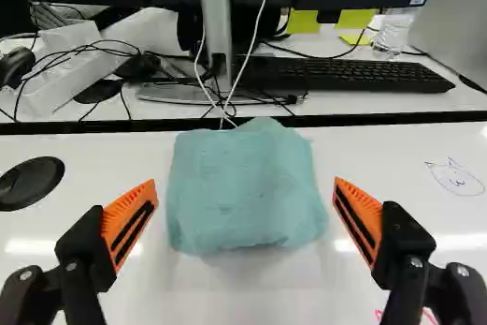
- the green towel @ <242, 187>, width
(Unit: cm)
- 17.7 cm
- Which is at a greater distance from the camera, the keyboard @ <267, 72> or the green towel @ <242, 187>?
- the keyboard
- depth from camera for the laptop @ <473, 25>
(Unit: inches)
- 17.9 in
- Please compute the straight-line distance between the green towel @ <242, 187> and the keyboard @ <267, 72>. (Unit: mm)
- 269 mm
